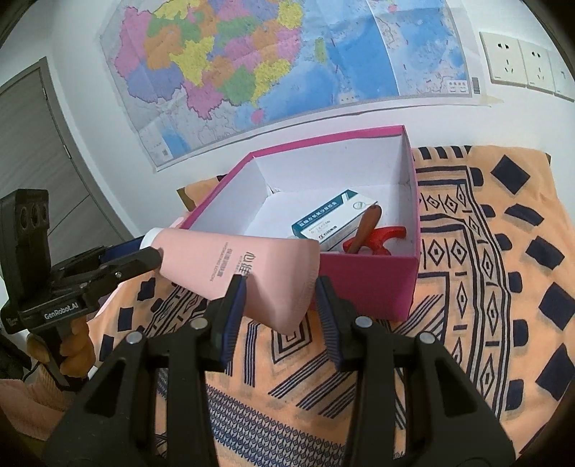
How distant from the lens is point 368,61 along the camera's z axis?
0.255 metres

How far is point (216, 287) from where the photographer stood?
0.442 feet

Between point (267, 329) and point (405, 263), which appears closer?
point (405, 263)

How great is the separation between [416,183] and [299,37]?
30.8 centimetres

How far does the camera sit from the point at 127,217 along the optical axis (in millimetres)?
1215

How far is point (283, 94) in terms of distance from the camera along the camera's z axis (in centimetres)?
35.8

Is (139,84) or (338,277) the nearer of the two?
(338,277)

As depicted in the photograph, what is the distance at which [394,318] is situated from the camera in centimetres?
18.2

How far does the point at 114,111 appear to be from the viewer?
1.950 feet

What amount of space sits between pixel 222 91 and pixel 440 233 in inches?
18.69

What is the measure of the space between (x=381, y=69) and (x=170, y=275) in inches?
15.26

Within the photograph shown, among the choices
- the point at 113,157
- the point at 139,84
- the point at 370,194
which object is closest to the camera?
the point at 370,194

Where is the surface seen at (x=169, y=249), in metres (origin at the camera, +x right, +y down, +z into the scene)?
(-0.089, 0.020, 0.163)

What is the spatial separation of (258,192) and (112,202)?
4.080ft

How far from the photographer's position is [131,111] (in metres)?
0.558

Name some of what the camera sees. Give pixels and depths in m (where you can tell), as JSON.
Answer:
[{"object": "teal-and-white medicine carton", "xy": [334, 216], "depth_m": 0.305}, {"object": "magenta box", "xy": [362, 287], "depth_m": 0.166}, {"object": "patterned orange cloth", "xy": [484, 287]}]

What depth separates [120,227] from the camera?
1190 mm

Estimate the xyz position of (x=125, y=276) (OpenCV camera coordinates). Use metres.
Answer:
(-0.119, 0.039, 0.137)
